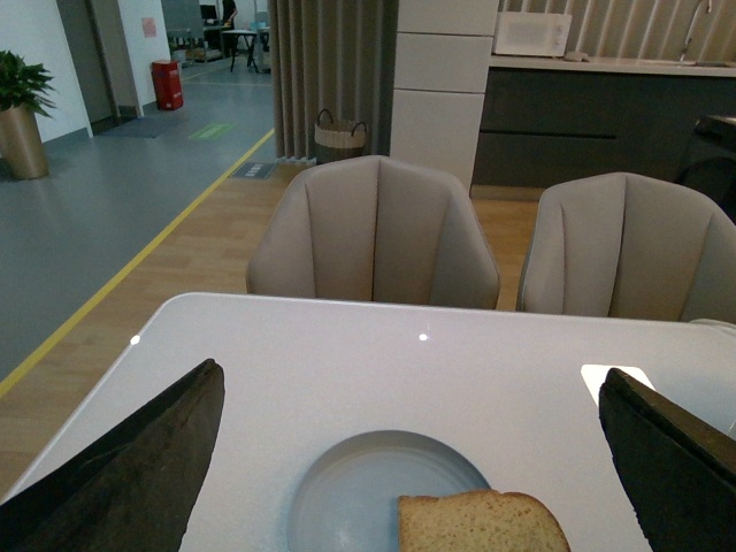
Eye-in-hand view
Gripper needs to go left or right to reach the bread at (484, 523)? Right
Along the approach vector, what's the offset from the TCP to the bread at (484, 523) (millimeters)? 158 mm
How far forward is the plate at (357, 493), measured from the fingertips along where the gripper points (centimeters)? 21.2 cm
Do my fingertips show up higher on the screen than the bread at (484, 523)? Yes
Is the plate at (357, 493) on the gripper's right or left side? Left
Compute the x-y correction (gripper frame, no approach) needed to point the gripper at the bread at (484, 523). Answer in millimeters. 92 mm right, 306 mm down
